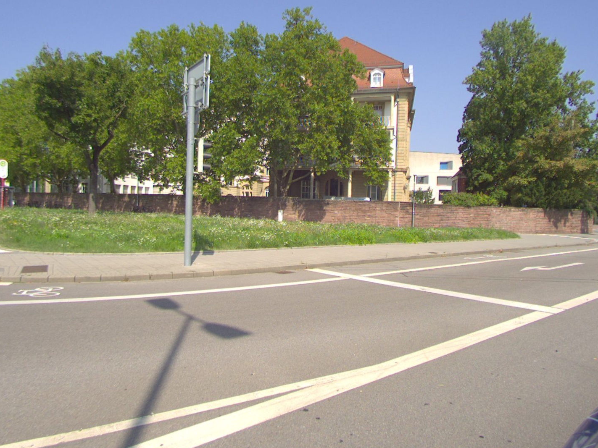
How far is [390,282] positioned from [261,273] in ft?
10.2

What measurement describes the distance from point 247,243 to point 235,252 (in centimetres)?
137

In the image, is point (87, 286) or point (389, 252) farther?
point (389, 252)

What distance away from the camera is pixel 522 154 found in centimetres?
4314

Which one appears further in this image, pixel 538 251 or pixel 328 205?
pixel 328 205

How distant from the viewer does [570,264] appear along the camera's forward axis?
1483 cm

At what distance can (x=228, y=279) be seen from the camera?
934 cm

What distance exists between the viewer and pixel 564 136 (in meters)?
39.9

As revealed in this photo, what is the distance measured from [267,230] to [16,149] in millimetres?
43330

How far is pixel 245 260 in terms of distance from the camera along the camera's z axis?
11.7 metres

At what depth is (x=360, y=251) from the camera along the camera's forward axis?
15.5 meters

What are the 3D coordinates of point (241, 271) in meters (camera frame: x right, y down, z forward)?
(-1.45, 1.16, 10.46)

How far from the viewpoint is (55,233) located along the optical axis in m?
12.8

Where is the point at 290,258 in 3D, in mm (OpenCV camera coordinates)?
(-281, 988, 12731)

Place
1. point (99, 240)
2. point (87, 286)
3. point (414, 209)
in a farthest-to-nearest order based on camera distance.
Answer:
point (414, 209) → point (99, 240) → point (87, 286)

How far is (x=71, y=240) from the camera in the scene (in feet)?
38.5

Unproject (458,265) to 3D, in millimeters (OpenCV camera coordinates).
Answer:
(4972, 1237, 13611)

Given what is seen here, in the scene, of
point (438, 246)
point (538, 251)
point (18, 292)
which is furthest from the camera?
point (538, 251)

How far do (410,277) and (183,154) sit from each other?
33234 mm

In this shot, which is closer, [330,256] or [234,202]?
[330,256]

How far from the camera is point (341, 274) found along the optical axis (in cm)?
1074

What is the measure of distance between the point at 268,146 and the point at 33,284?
31219mm

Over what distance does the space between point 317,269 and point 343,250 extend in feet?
13.7
